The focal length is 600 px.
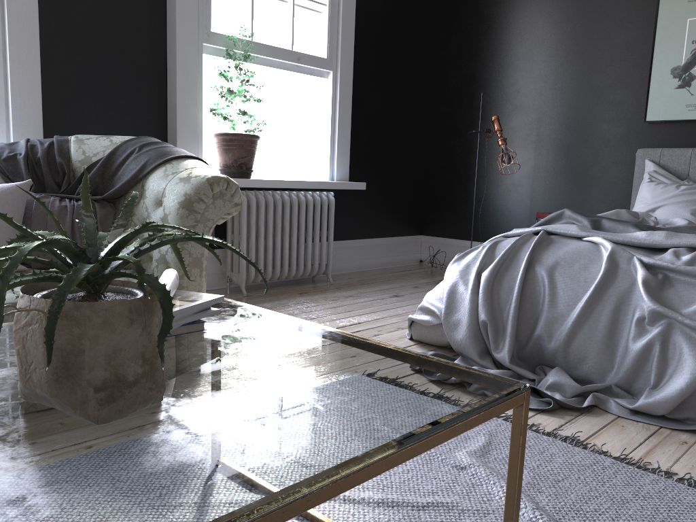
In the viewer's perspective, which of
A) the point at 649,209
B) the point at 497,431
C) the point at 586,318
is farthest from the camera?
the point at 649,209

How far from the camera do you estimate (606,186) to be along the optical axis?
548 cm

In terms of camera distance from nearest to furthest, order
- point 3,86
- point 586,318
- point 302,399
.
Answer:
point 302,399, point 586,318, point 3,86

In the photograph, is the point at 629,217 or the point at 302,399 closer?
the point at 302,399

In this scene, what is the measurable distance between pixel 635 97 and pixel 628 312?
3.26 metres

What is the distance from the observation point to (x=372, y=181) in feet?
20.4

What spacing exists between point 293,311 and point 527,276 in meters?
1.78

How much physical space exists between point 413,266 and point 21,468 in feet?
20.0

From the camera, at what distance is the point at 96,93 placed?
4.10m

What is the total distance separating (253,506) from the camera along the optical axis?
714mm

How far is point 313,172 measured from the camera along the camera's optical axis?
232 inches

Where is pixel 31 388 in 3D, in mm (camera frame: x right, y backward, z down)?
(-489, -931, 178)

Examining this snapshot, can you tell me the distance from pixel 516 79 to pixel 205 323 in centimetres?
530

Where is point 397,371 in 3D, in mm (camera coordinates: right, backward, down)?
(102, -1236, 202)

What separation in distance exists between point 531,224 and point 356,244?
176 centimetres

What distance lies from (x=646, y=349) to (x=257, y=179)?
10.4 feet

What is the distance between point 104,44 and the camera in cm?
409

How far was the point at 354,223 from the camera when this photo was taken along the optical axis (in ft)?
20.1

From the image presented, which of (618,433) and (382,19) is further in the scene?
(382,19)

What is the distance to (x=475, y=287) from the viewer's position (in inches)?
124

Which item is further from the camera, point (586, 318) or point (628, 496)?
point (586, 318)

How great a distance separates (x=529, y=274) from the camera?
10.2ft

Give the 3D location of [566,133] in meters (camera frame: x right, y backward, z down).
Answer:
(2.06, -5.69, -1.32)
